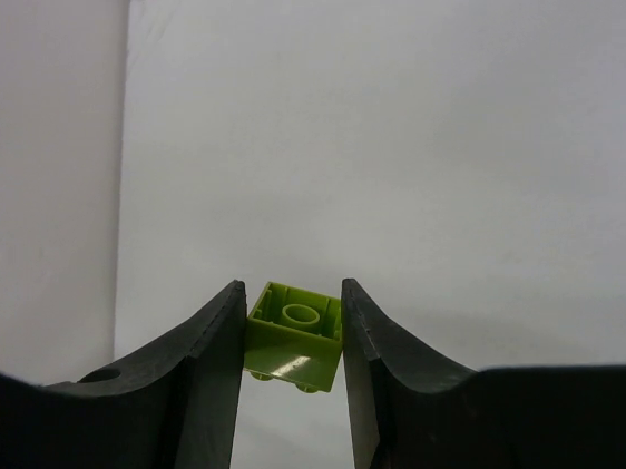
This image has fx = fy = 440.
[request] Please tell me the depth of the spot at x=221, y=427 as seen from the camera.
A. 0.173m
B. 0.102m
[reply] B
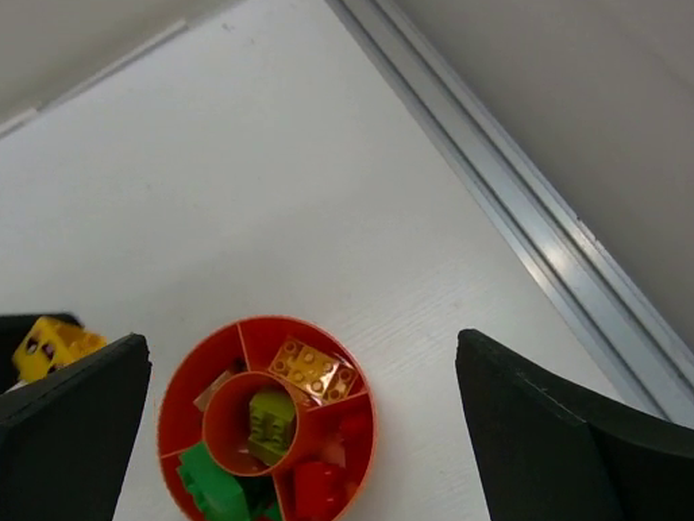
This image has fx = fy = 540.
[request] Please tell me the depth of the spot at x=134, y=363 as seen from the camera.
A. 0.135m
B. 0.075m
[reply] A
